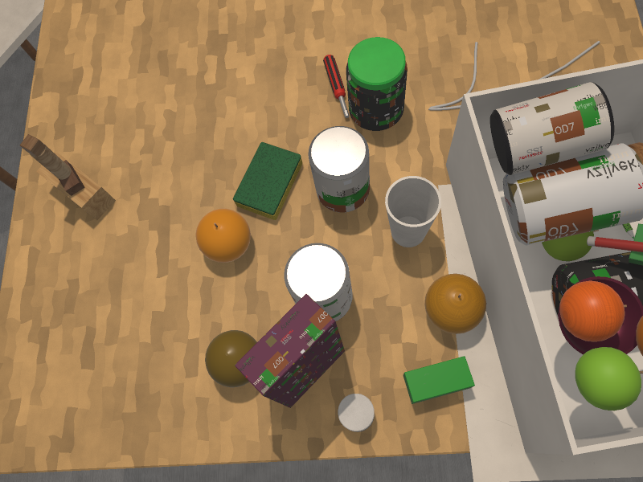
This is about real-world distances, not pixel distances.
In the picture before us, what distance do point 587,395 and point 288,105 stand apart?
1.809 ft

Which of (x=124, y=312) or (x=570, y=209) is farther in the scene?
(x=124, y=312)

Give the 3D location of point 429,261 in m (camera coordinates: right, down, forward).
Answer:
(0.142, 0.027, 0.748)

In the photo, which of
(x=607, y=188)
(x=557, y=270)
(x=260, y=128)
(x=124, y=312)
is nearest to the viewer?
(x=607, y=188)

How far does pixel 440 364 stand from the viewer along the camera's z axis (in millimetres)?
670

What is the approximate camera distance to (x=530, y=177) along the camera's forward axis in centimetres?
62.6

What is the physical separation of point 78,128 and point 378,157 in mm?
456

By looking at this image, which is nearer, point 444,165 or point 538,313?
point 538,313

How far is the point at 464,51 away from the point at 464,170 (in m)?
0.258

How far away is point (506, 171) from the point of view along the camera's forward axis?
62.5 cm

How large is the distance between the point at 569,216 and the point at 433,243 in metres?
0.187

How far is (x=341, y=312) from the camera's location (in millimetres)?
700

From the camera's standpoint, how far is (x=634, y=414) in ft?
2.168

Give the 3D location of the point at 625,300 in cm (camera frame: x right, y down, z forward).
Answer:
(32.3, 6.3, 60.6)

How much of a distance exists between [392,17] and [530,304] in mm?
537

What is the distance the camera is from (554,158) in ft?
1.988

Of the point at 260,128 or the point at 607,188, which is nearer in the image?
the point at 607,188

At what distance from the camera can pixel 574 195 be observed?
23.92 inches

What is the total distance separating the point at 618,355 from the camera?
54.8 cm

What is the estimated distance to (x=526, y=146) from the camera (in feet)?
1.949

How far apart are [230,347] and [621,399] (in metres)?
0.410

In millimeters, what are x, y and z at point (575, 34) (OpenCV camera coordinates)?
(376, -305, 845)

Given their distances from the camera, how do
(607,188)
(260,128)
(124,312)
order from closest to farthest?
(607,188) < (124,312) < (260,128)
